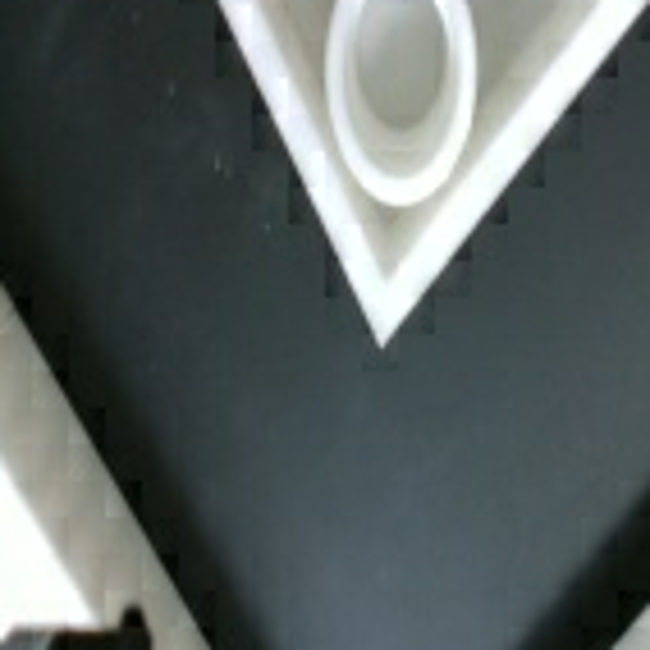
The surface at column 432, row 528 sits 8.0 inches from the camera.
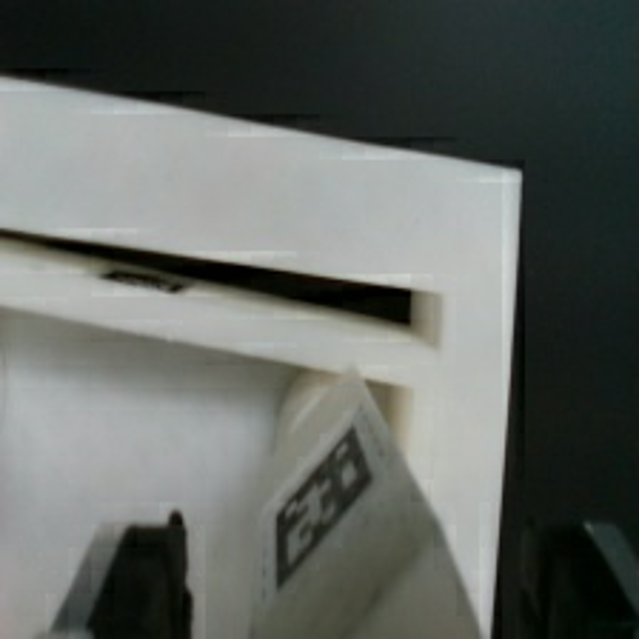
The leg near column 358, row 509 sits 2.9 inches from the camera.
